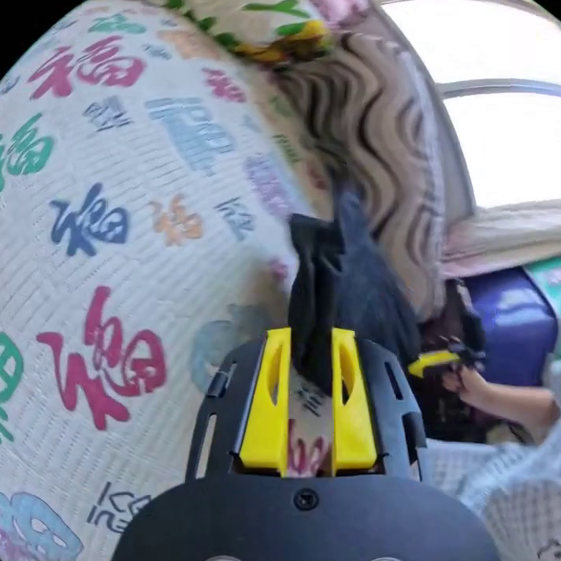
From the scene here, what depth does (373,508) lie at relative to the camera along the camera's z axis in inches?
1.18

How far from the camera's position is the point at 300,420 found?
161 millimetres

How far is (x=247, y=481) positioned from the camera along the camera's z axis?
4.1cm

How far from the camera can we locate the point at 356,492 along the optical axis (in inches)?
1.37

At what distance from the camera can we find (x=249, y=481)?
0.136ft

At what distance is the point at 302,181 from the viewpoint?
0.265 m

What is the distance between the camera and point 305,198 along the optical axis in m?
0.263

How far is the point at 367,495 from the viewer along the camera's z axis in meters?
0.033

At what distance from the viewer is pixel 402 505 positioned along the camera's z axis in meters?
0.029
